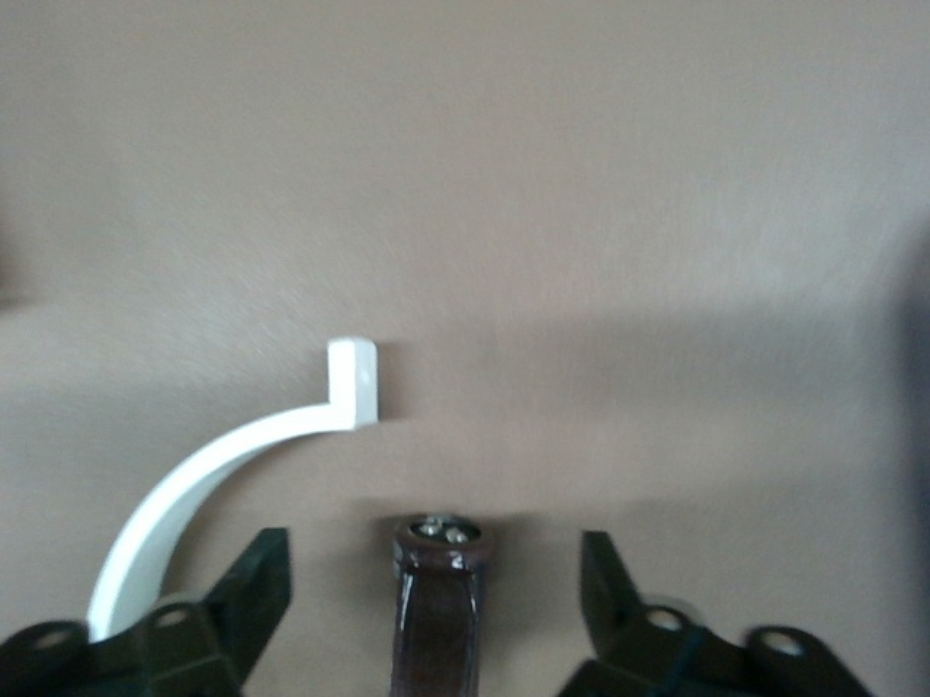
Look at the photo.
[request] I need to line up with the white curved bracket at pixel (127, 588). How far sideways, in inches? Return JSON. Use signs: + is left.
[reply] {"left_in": 3.6}
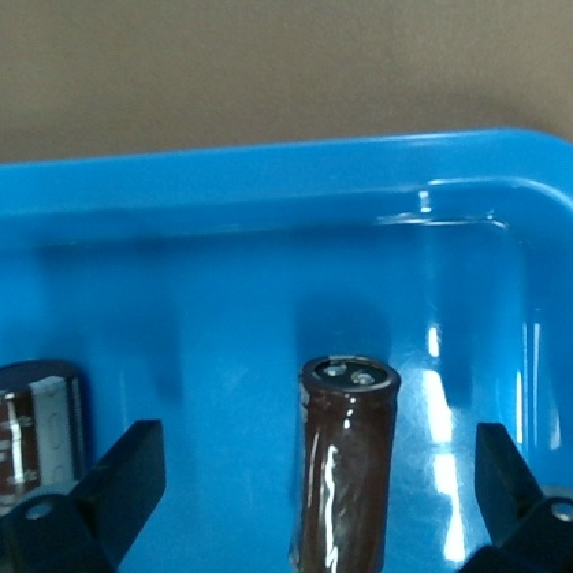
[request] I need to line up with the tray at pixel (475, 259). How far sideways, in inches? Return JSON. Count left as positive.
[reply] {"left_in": -1.9}
